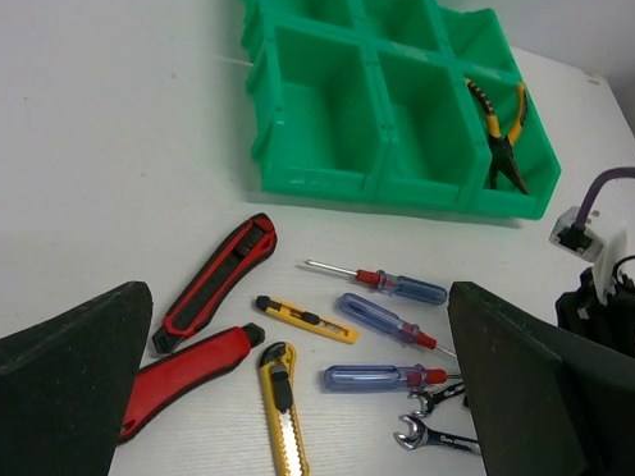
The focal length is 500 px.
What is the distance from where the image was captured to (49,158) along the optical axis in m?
0.426

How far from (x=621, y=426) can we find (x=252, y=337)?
0.368m

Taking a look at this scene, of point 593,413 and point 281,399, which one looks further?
point 281,399

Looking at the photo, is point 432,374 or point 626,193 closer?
point 432,374

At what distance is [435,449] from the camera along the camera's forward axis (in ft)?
1.454

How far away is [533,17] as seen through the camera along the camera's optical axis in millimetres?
806

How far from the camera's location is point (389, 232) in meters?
0.540

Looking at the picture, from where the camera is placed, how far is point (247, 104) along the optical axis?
0.546 meters

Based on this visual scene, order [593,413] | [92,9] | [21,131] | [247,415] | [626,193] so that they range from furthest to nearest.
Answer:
[626,193]
[92,9]
[21,131]
[247,415]
[593,413]

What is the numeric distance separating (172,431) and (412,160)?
0.407 metres

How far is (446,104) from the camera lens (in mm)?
593

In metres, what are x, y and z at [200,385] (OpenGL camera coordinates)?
(-0.090, -0.114, -0.385)

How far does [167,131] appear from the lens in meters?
0.488

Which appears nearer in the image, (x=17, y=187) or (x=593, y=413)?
(x=593, y=413)

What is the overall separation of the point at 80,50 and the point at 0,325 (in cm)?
28.4

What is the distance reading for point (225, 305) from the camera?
429mm

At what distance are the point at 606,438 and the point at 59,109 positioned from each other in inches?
19.42

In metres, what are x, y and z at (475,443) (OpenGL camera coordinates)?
(0.146, -0.190, -0.460)

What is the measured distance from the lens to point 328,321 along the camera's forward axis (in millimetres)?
455

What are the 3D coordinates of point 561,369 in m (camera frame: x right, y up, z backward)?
(0.041, -0.022, -0.083)

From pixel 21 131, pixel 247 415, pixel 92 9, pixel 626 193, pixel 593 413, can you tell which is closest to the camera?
pixel 593 413

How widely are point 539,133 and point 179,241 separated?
45.4 cm

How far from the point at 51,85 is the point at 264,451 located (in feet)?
1.238
